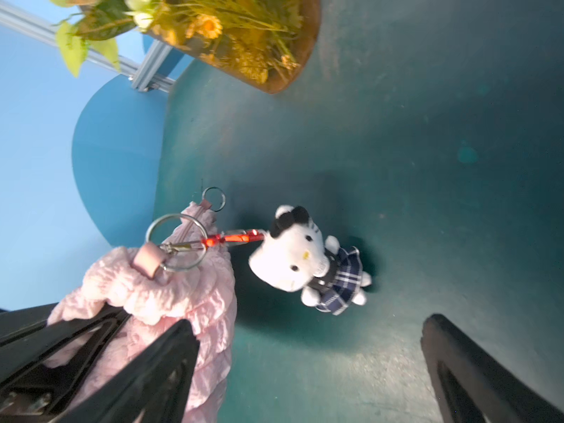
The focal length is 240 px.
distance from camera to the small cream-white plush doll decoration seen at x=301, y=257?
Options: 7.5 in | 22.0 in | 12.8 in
7.5 in
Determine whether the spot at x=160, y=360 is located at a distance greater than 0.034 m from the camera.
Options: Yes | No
Yes
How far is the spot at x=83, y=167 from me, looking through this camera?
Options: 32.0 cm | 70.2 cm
70.2 cm
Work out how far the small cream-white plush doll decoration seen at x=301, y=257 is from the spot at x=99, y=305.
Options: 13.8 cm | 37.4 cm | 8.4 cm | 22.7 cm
13.8 cm
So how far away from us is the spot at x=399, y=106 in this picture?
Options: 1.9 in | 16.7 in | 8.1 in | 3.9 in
8.1 in
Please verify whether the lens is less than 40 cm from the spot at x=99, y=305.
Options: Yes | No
Yes
